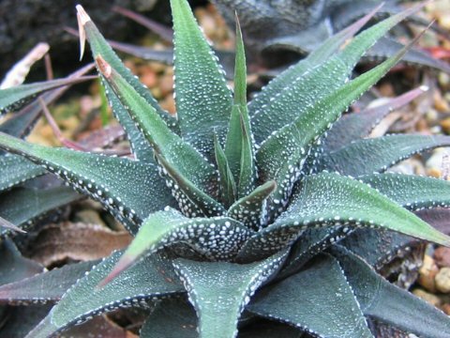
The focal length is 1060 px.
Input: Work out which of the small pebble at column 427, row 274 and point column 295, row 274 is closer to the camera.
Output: Point column 295, row 274 sits closer.
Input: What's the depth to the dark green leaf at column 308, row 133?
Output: Approximately 22 cm.
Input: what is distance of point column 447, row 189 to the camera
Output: 23 cm from the camera.
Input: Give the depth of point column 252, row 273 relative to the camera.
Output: I'd estimate 22 cm.
